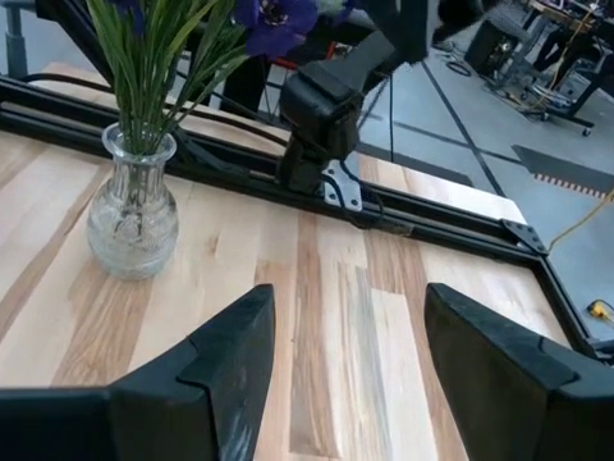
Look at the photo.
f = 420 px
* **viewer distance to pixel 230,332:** 7.5 cm
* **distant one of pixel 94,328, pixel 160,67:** Pixel 94,328
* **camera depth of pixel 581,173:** 350.1 cm
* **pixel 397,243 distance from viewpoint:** 54.1 cm
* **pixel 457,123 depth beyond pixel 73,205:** 301.6 cm
